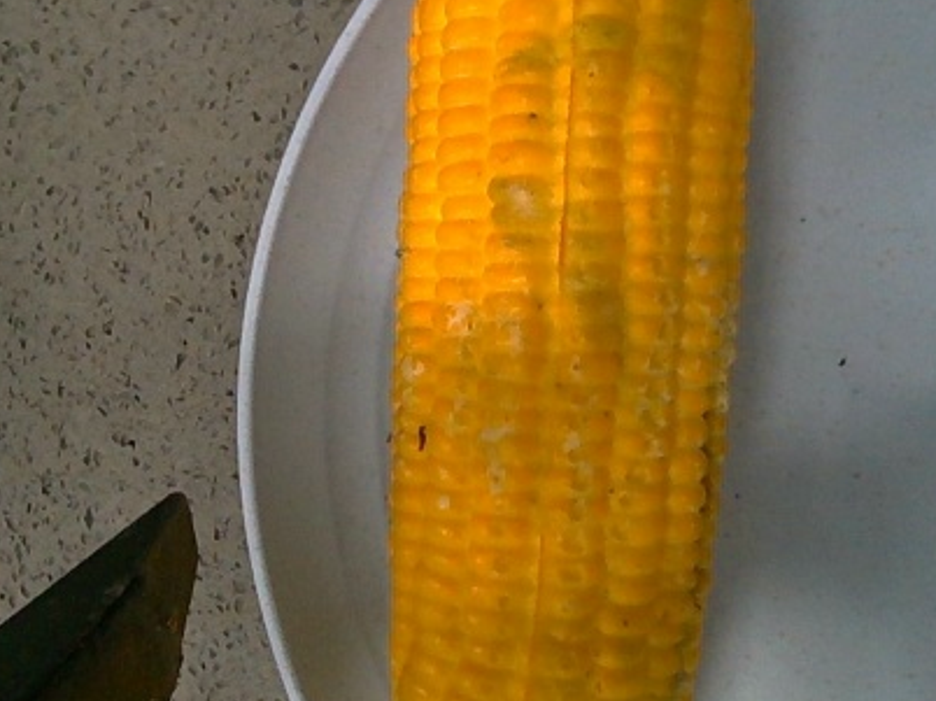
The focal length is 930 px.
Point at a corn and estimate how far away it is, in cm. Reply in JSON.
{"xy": [573, 203], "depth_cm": 11.7}
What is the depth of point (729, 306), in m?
0.128
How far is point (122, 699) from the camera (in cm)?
8.3
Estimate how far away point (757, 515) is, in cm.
14.9
